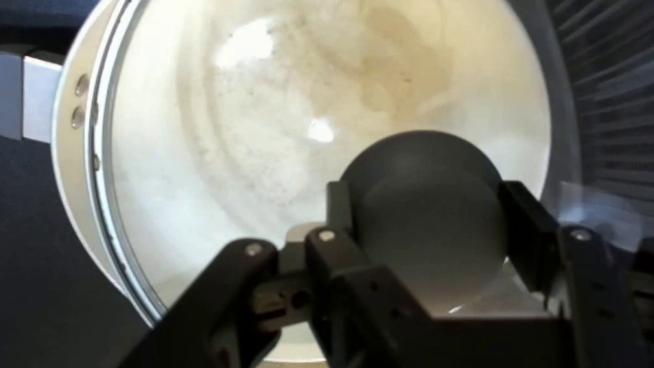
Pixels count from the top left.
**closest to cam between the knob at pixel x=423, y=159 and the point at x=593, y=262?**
The point at x=593, y=262 is in front.

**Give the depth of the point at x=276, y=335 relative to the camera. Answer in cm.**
Somewhere near 12.1 centimeters.

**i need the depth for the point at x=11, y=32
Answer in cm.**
Its depth is about 28.3 centimeters.

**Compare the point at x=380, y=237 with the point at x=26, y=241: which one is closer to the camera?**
the point at x=380, y=237

